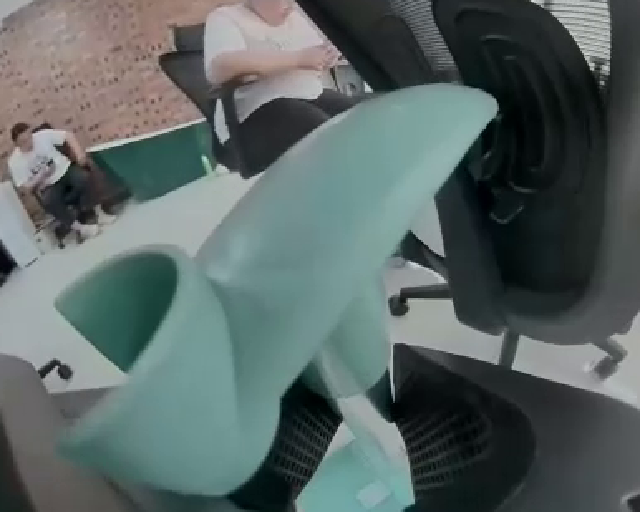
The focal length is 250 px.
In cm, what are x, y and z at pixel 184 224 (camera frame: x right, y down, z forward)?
(-114.2, -23.4, 205.1)

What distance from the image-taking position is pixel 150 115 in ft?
9.082

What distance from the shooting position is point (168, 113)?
112.78 inches

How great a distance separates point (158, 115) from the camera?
2815mm

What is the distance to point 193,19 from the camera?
90.79 inches

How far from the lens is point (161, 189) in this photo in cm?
278.5

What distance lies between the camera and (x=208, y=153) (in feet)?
9.380

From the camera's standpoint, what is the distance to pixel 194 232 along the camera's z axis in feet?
6.203

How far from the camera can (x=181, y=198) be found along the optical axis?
2567 mm

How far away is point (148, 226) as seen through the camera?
2218 millimetres
